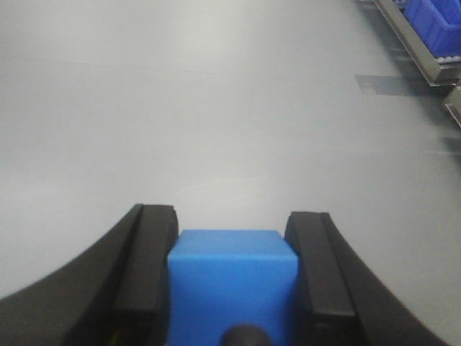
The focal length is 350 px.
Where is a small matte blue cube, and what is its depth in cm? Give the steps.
Location: (233, 277)
Endpoints: (171, 287), (294, 287)
Apparent span = 294 − 171 = 123 px
Physical span ≈ 3.2 cm
Depth = focal length × physical span / apparent span = 350 × 3.2 / 123 = 9.1 cm
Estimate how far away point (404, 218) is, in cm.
131.6
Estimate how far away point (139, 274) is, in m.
0.09
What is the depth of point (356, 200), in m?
1.30
